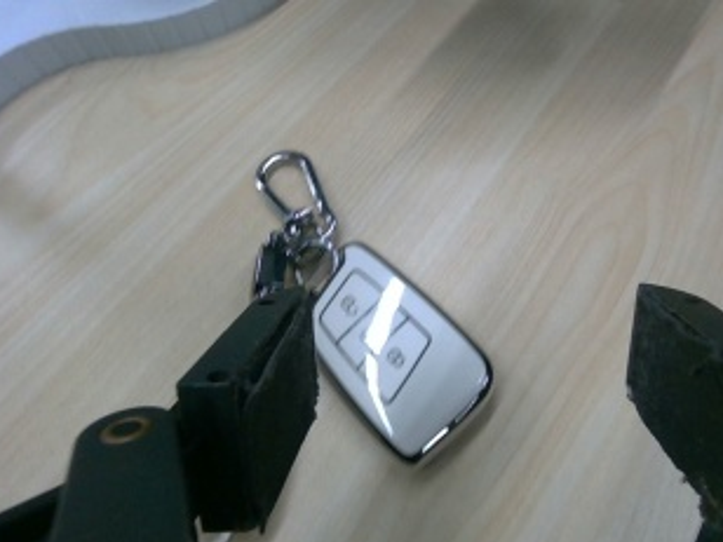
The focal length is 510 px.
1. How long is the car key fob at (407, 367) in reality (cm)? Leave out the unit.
5.8
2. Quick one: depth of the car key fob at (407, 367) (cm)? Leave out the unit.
14.8
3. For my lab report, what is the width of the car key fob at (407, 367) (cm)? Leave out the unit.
3.6
